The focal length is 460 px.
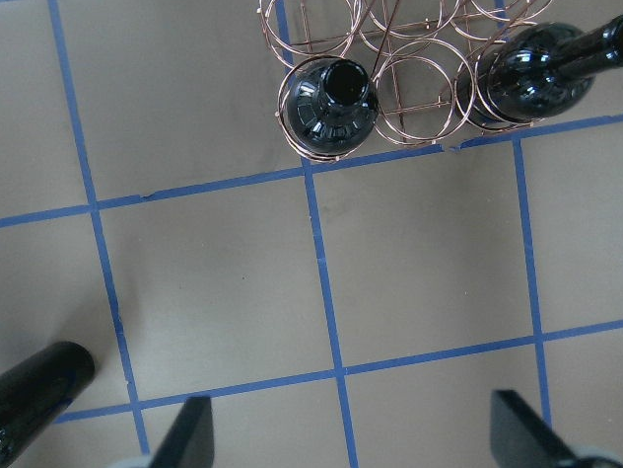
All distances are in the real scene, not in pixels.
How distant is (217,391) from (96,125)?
0.33 metres

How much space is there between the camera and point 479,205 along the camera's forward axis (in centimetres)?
51.8

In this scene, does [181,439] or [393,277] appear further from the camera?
[393,277]

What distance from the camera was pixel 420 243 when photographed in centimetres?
52.3

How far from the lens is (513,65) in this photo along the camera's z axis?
0.35 metres

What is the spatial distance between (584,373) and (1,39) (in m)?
0.77

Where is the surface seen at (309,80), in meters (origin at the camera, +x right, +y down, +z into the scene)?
(-0.002, -0.114, 0.337)

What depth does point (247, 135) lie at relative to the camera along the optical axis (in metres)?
0.51

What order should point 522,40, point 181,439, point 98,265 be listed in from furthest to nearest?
point 98,265
point 522,40
point 181,439

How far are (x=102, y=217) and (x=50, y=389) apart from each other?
0.608 ft

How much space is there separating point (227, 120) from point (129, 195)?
13.8 centimetres

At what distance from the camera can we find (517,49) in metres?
0.35

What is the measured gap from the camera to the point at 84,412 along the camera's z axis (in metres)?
0.55

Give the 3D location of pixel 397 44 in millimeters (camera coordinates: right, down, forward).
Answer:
(95, -208, 498)

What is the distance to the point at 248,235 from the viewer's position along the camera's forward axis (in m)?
0.52

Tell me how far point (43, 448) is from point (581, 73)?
0.67m

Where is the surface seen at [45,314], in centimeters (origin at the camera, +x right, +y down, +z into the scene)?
(-30.8, 9.3, 53.2)

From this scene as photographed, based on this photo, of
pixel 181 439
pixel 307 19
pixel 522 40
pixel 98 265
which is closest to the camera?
pixel 181 439

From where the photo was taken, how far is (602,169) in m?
0.51

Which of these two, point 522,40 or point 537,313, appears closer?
point 522,40

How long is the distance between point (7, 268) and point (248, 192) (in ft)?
0.96

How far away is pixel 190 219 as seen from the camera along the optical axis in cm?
52.0
